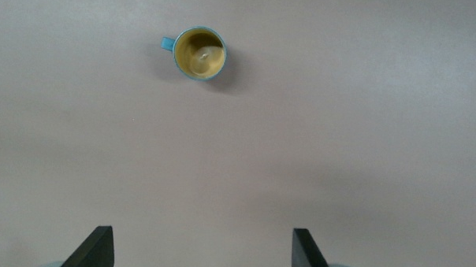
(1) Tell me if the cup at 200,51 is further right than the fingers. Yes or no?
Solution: No.
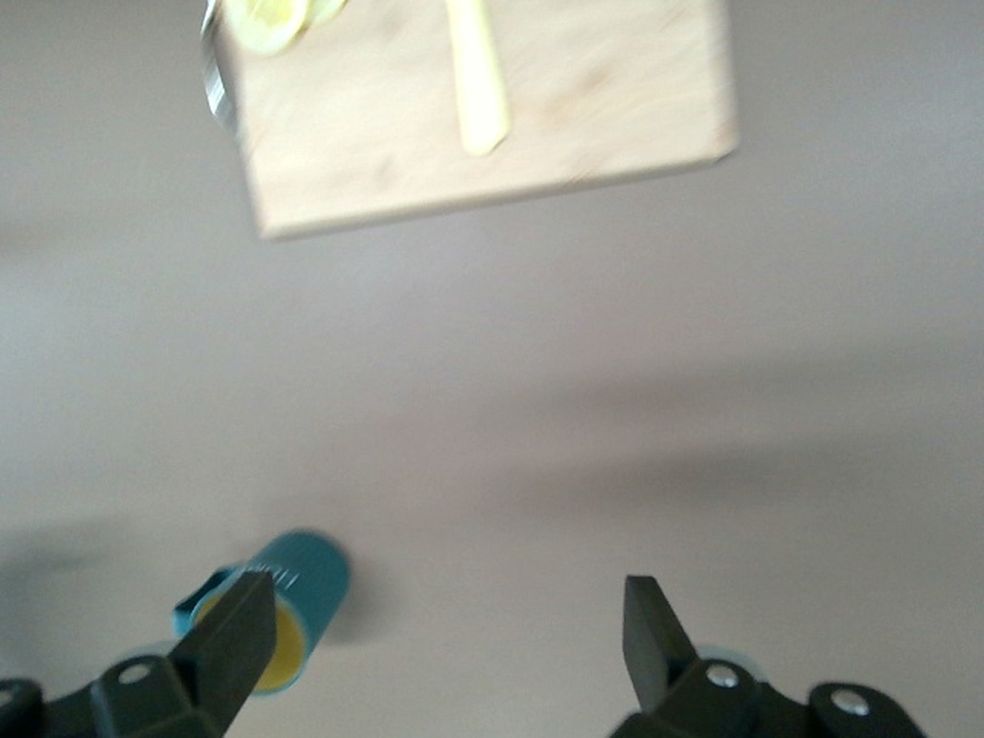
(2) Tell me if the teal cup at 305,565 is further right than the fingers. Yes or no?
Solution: No.
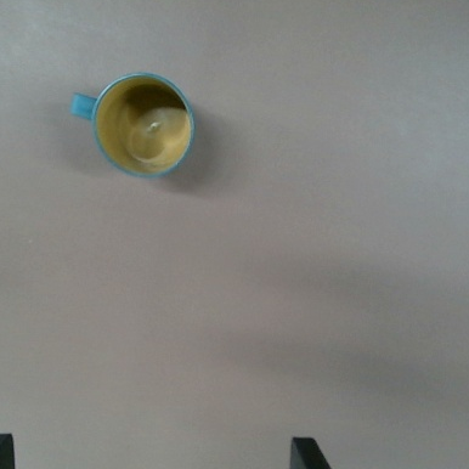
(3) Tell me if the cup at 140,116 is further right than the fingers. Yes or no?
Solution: No.
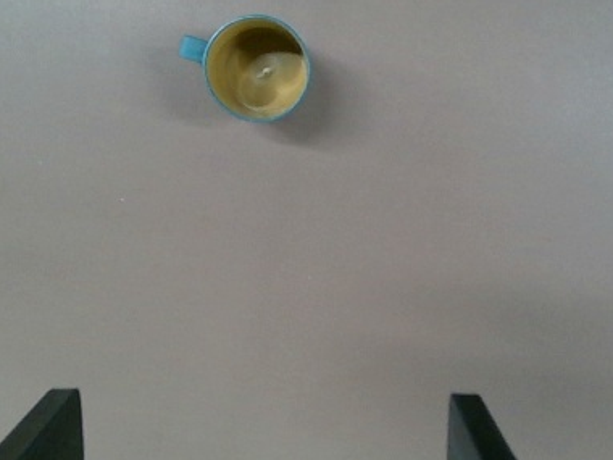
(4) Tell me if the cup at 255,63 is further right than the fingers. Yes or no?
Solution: No.
